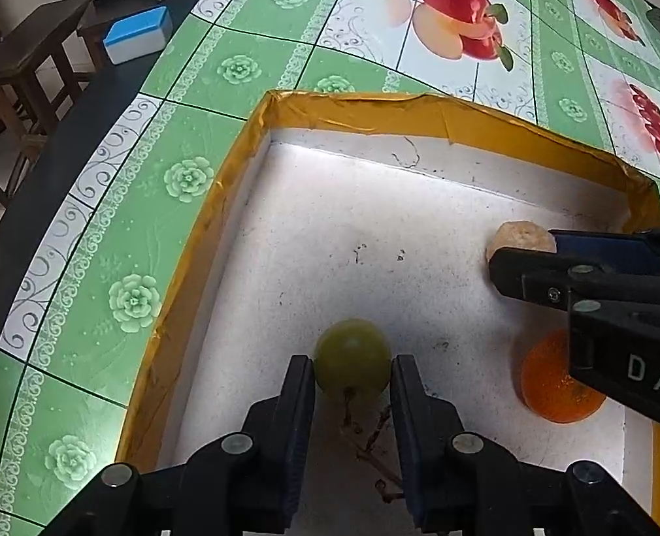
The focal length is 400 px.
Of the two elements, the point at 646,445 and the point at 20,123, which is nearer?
the point at 646,445

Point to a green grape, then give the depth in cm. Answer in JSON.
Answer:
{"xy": [351, 364], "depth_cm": 11.9}

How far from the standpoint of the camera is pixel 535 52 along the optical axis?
0.237 m

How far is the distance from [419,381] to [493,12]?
10.39 inches

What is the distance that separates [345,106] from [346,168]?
0.031 meters

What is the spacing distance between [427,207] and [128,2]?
1067mm

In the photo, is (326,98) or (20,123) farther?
(20,123)

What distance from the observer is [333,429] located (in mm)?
130

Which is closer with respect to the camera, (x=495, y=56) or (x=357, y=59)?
(x=357, y=59)

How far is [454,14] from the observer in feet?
0.719

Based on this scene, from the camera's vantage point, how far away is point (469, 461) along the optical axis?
0.071 m

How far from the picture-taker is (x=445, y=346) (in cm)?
14.6

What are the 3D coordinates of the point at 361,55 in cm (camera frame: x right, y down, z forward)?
(1.6, -11.5, 19.7)

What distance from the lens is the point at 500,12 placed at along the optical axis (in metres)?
0.231

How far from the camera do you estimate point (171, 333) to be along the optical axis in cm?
11.1

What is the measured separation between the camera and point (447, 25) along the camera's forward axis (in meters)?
0.215

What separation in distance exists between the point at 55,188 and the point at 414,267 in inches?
7.22

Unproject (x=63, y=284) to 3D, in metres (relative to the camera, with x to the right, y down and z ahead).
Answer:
(-0.103, 0.007, 0.130)
